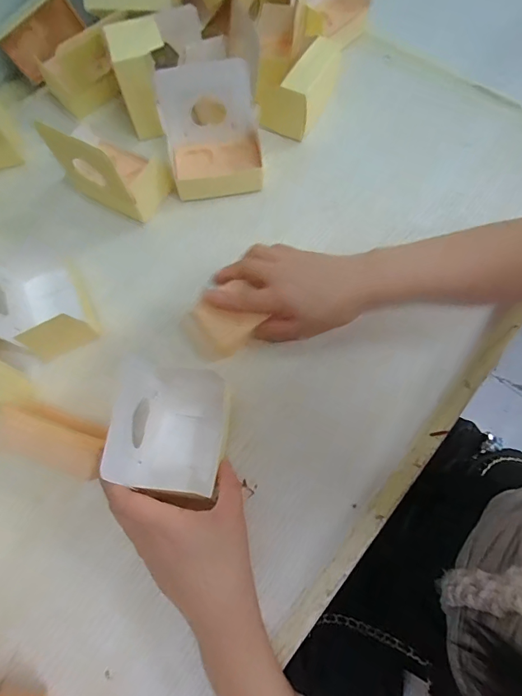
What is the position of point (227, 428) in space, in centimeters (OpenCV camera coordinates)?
(-3.1, 7.5, 36.6)

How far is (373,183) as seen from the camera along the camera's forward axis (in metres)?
0.46

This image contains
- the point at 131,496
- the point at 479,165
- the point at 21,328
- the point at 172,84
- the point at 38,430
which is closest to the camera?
the point at 131,496

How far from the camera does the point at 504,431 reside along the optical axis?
104.9 centimetres

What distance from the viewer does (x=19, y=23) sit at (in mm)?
479

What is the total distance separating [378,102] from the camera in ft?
1.58

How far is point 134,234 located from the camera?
449 millimetres

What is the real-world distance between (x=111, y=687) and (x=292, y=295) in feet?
1.12

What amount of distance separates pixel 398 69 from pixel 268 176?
23.3 cm

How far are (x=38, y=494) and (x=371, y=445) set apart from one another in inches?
11.75

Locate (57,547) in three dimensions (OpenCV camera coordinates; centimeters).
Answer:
(-17.3, 16.9, 33.7)

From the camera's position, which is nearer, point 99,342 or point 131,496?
point 131,496

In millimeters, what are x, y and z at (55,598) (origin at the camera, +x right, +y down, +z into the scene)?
(-167, 204, 324)

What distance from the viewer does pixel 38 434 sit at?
1.029ft

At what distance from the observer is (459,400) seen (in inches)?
14.75

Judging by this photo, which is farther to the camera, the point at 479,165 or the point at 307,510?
the point at 479,165

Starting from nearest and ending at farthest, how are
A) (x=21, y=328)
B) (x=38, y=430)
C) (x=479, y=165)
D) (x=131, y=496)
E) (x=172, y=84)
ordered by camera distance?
1. (x=131, y=496)
2. (x=38, y=430)
3. (x=21, y=328)
4. (x=172, y=84)
5. (x=479, y=165)

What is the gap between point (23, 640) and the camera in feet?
1.03

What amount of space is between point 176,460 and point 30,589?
0.15 m

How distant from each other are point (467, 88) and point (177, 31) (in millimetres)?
360

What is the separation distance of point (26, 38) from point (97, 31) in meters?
0.14

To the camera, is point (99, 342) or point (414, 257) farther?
point (99, 342)

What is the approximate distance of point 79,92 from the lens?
46.4cm
